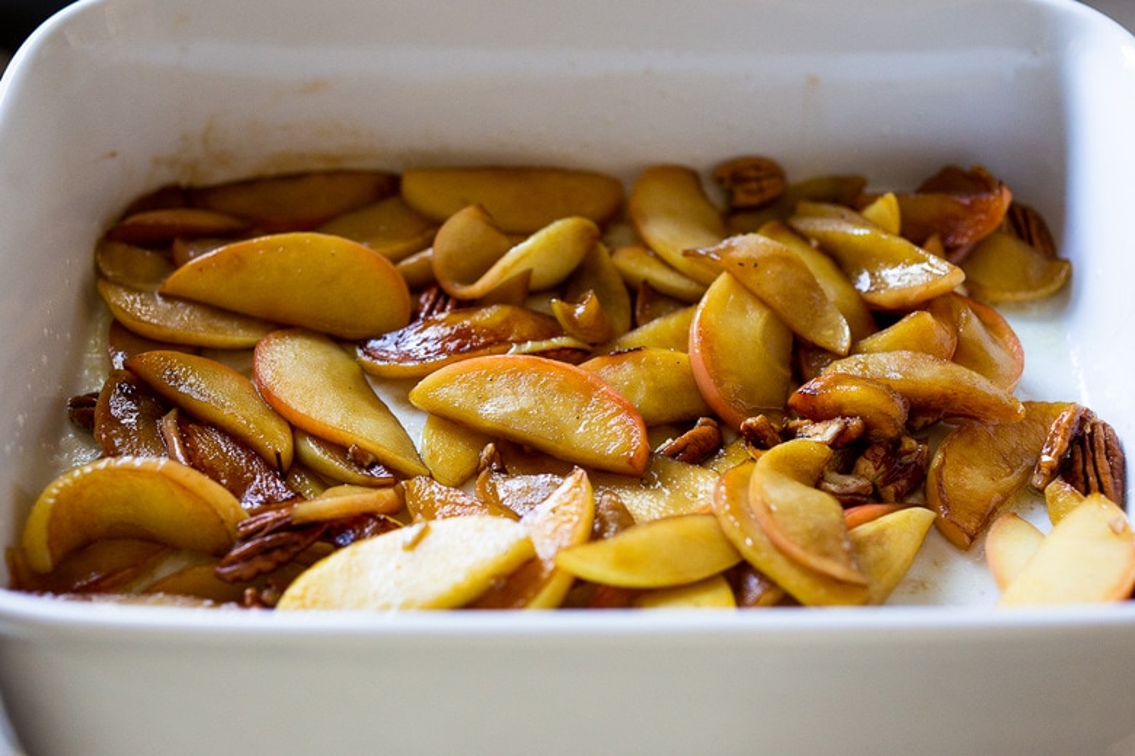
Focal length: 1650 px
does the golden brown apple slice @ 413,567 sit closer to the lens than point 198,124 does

Yes.

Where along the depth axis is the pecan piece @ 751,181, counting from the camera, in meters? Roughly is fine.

Approximately 0.53 meters.

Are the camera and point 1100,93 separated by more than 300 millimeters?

Yes.

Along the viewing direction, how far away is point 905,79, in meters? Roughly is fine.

Approximately 0.52 meters.

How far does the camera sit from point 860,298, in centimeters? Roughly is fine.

Approximately 49 centimeters.

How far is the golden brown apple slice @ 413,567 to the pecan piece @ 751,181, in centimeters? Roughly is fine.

Approximately 20 centimeters.

